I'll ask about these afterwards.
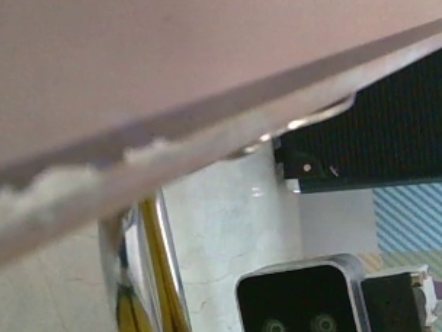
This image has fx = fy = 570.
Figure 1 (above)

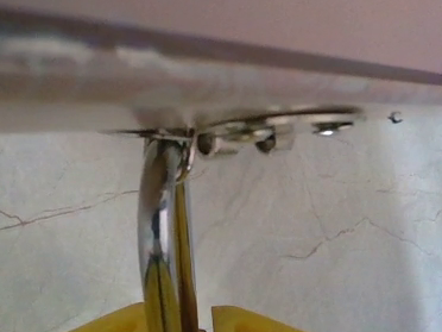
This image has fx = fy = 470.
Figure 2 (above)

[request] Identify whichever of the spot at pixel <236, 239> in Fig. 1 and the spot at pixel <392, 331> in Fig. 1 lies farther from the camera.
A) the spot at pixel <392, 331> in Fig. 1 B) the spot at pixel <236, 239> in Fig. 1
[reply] B)
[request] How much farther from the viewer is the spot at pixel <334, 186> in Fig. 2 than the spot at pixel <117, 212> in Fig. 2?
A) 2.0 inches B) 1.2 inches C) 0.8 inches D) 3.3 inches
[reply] D)
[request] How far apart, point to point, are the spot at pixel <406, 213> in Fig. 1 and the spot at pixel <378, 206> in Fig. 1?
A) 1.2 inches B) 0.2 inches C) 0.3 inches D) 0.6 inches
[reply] A)
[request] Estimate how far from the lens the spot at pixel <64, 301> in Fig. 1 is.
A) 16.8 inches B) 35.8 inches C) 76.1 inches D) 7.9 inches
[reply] D)
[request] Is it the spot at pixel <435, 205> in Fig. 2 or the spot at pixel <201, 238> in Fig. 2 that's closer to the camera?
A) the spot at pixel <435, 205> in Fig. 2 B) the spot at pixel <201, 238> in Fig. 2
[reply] B)
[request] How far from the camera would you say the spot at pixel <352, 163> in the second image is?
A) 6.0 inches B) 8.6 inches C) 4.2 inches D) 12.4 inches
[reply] B)
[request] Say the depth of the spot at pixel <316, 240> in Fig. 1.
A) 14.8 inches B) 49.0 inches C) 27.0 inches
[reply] C)
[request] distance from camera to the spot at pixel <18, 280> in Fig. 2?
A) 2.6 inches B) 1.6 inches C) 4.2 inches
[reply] C)
